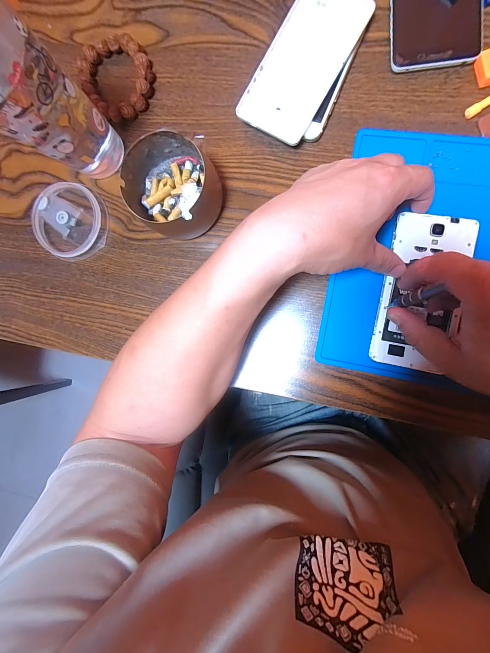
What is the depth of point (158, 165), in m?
0.258
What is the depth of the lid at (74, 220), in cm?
31.4
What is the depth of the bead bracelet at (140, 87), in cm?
30.4
